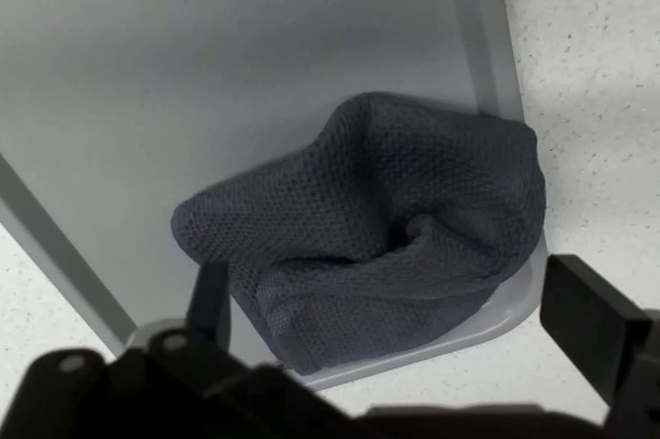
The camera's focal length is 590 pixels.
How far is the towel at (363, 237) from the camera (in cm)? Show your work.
Real span ≈ 20.9 cm
Edge pixels: (244, 311), (534, 132)
Apparent span = √((534 − 244)² + (311 − 132)²) = 341 px
Depth = focal length × real span ÷ apparent span = 590 × 20.9 ÷ 341 = 36.2 cm
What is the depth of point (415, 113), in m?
0.321
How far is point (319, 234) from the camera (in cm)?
34.5
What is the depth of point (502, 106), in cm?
32.5
